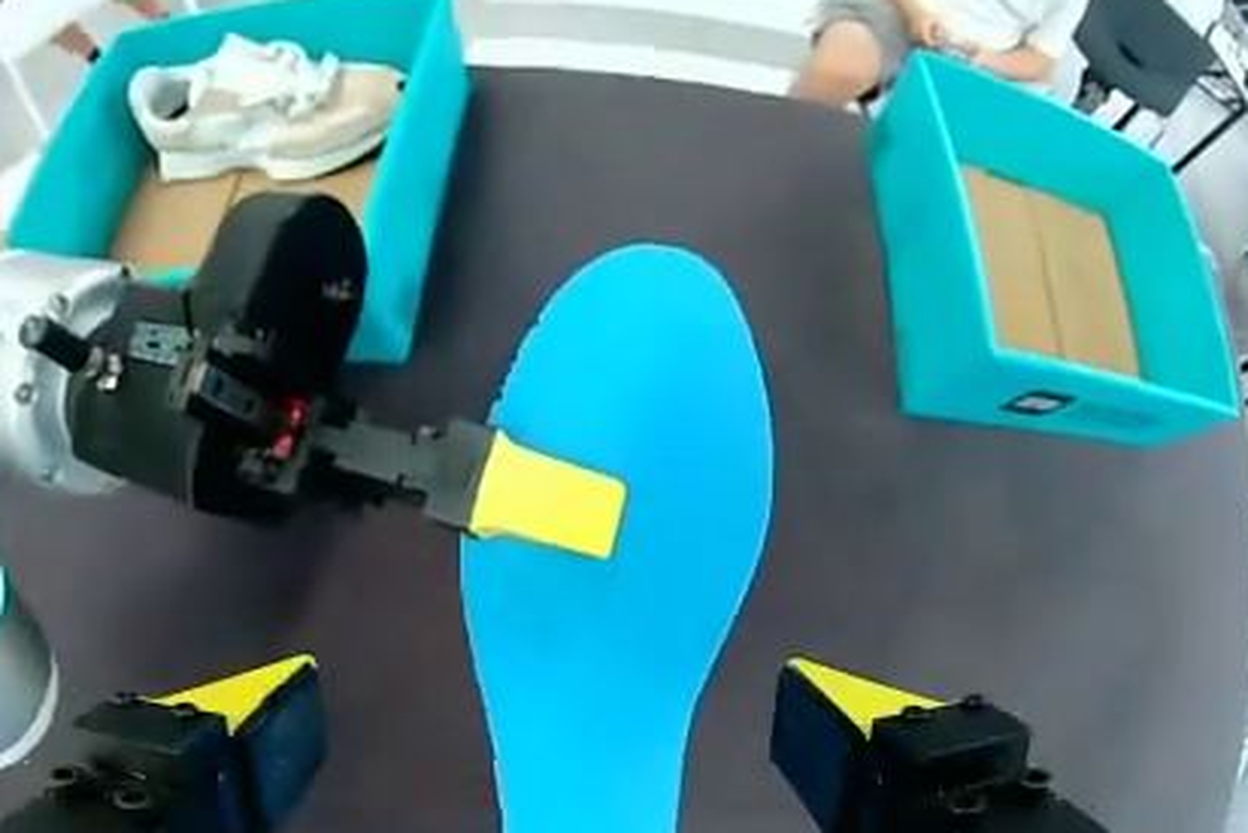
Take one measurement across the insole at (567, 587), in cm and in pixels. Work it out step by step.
Real span ≈ 8.0 cm
Edges: (461, 562), (732, 627)
Span in the image = sqrt((732 - 461)^2 + (627 - 562)^2) = 279 px
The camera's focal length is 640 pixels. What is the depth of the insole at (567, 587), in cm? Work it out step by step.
Distance = focal length * real span / span in the image = 640 * 8.0 / 279 = 18.4 cm
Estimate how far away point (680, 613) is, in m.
0.17
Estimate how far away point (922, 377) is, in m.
0.45
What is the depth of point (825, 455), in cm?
47.5
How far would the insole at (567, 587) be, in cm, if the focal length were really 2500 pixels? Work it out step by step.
Distance = focal length * real span / span in the image = 2500 * 8.0 / 279 = 71.7 cm
